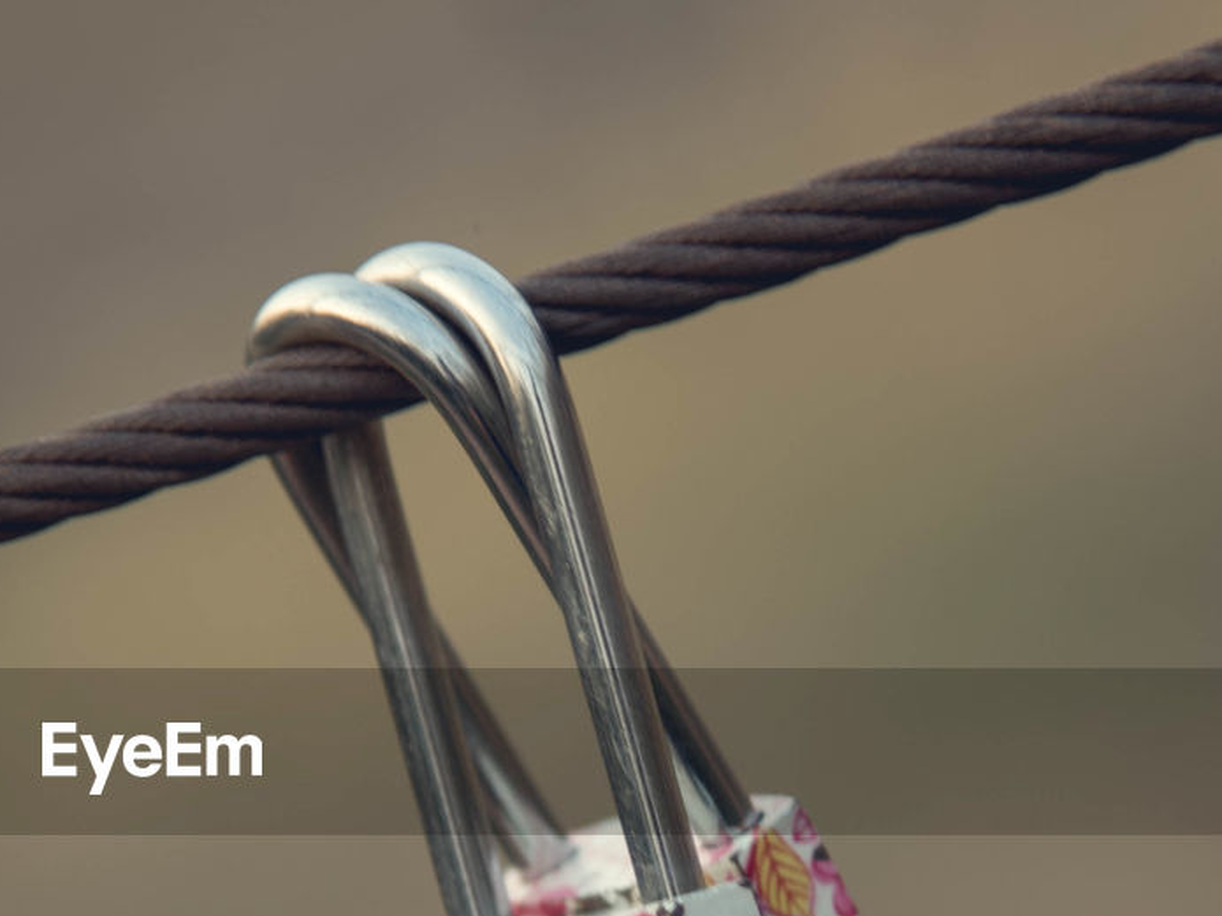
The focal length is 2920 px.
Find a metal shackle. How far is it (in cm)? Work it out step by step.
Pixel: (565, 561)
Opposite edges: (375, 287), (649, 899)
Apparent size = √((649 - 375)² + (899 - 287)²) = 671 px
Real size ≈ 5.2 cm
Depth = focal length × real size / apparent size = 2920 × 5.2 / 671 = 22.6 cm
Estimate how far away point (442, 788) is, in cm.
24.4
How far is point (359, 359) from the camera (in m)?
0.235
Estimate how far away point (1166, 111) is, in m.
0.233
